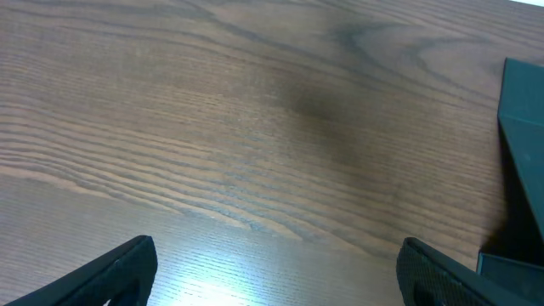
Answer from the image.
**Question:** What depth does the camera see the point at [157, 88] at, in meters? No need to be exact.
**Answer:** Roughly 0.33 m from the viewpoint.

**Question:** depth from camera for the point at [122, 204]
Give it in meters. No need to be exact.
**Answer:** About 0.31 m.

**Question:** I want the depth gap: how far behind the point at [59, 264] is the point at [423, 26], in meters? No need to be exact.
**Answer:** Around 0.05 m, I think.

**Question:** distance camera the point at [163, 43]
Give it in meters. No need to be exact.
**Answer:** It's roughly 0.34 m from the lens.

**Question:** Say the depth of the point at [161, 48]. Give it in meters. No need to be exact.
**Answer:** Depth: 0.34 m.

